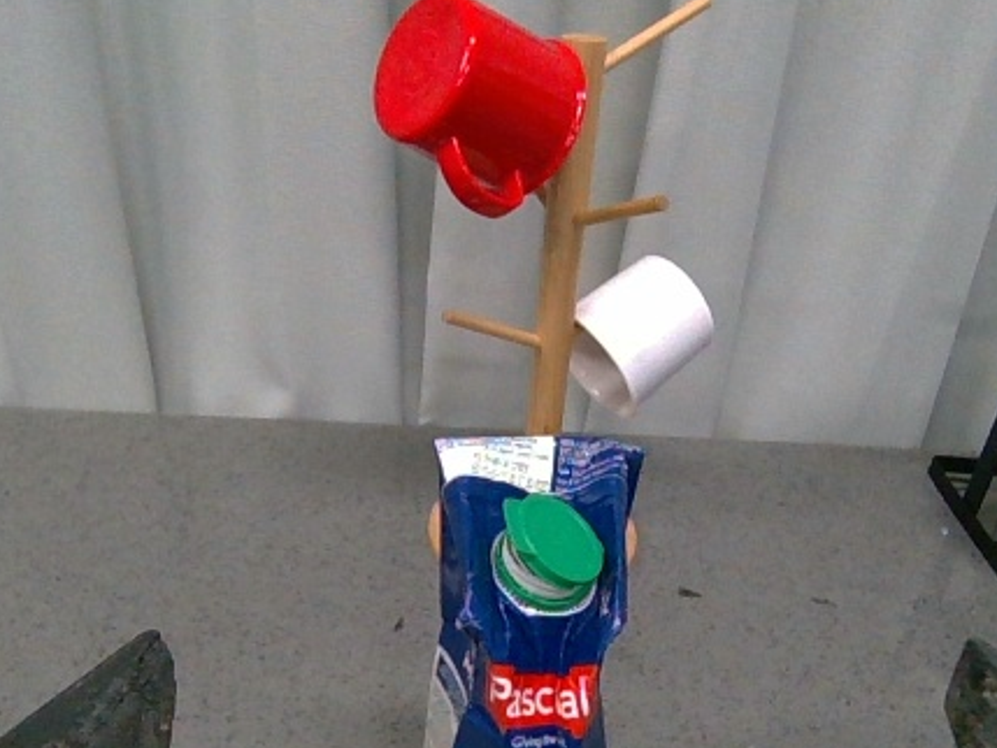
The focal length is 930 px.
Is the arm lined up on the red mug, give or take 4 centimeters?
yes
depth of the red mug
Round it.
38 centimeters
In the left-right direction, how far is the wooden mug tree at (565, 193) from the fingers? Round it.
right: 4 centimeters
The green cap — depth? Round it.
26 centimeters
